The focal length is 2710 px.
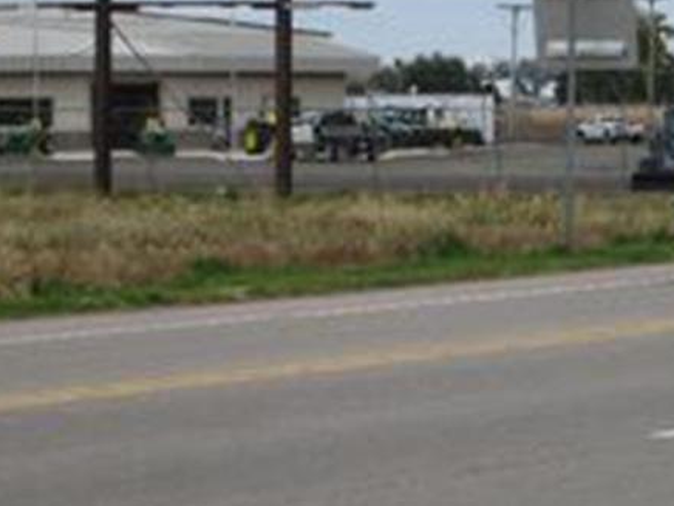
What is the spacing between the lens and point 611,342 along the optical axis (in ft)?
63.7

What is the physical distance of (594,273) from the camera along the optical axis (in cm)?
2924

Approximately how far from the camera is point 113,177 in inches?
2337

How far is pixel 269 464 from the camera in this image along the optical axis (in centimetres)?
1284

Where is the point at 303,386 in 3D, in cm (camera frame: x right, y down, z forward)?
(-20, 81, 1645)

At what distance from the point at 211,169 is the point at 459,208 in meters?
30.6

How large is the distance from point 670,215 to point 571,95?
7.26m

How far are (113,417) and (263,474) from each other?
2.39m

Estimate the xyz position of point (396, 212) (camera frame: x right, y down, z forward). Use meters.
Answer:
(0.80, -0.54, 36.65)

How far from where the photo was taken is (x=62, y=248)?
29.7 m

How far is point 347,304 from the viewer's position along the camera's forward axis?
2435 cm

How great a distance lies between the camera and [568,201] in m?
32.5

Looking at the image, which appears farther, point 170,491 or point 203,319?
point 203,319

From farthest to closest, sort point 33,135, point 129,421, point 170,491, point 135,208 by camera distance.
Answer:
point 33,135, point 135,208, point 129,421, point 170,491

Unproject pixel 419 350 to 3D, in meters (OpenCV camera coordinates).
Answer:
(0.58, 0.68, 18.91)

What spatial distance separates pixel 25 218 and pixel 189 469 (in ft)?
79.3

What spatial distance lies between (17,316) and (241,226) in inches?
439

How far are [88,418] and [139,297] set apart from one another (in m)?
10.5

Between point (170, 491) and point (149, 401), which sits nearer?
point (170, 491)

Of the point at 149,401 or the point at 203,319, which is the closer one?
the point at 149,401

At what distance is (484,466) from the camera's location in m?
12.8

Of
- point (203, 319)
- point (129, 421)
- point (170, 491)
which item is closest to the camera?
point (170, 491)

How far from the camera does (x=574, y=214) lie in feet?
116
